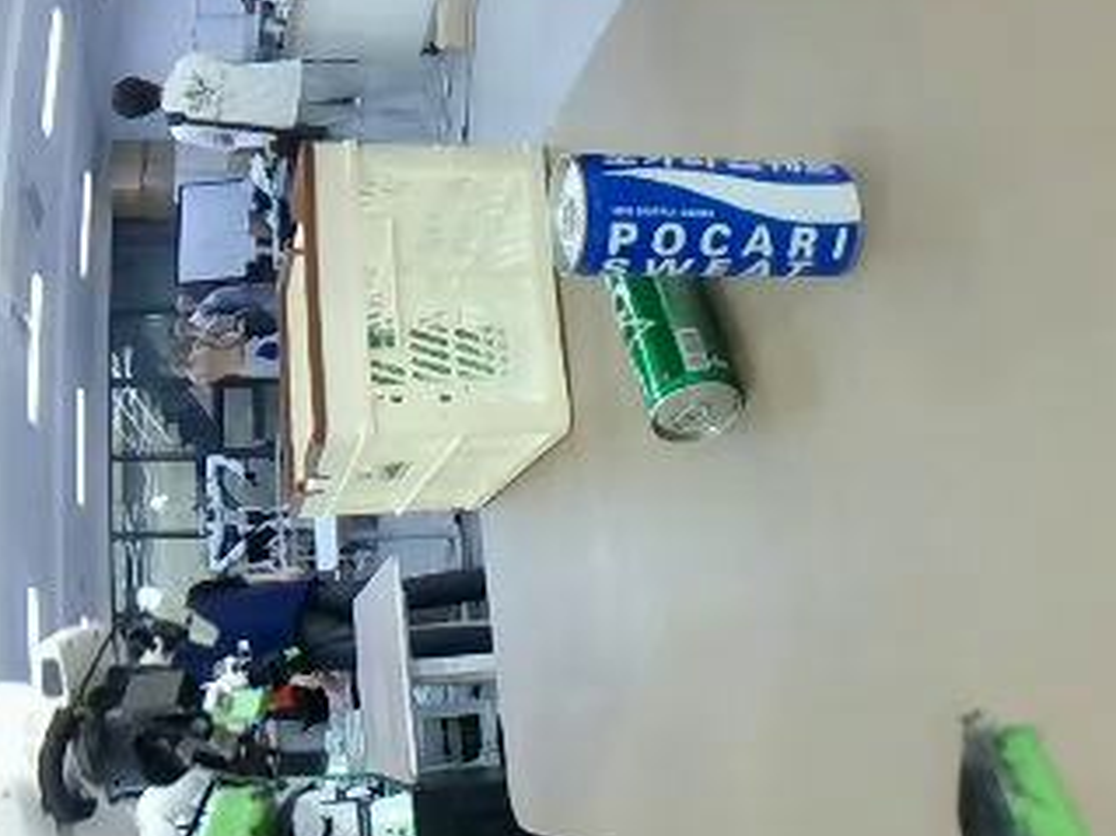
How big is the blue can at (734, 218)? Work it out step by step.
Actual size ≈ 13.5 cm
Edge pixels: (556, 214), (861, 221)
Apparent size = √((861 − 556)² + (221 − 214)²) = 305 px
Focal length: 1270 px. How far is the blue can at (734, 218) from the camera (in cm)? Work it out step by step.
Depth = focal length × actual size / apparent size = 1270 × 13.5 / 305 = 56.2 cm
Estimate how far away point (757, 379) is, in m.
0.68
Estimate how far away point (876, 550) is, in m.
0.56
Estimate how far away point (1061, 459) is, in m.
0.44
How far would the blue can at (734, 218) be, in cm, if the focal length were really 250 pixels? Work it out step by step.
Depth = focal length × actual size / apparent size = 250 × 13.5 / 305 = 11.1 cm
